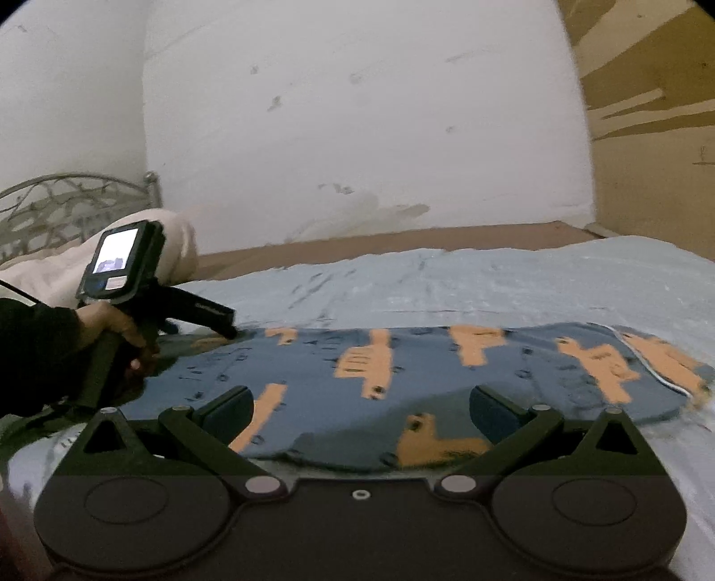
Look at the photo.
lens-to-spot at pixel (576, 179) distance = 1.118 meters.
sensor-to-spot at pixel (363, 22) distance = 1.106 meters.
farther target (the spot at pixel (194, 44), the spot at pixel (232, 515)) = The spot at pixel (194, 44).
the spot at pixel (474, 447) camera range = 0.152 meters.
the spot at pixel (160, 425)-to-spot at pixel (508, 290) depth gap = 0.295 meters.
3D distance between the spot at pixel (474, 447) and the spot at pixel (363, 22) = 1.655 meters.
